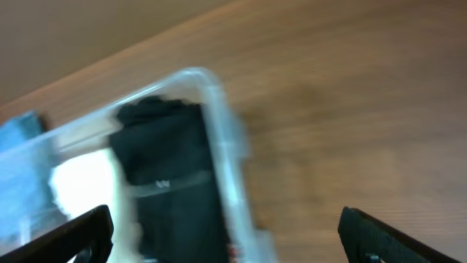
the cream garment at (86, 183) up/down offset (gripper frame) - 14.2 centimetres down.
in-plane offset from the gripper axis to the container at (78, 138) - 21.4 centimetres left; 7.4 centimetres down.
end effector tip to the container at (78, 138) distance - 31.5 centimetres.
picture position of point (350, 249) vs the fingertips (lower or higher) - Lower.
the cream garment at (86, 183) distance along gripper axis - 20.9 centimetres.
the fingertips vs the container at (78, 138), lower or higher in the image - Lower.
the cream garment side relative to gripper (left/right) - Left.
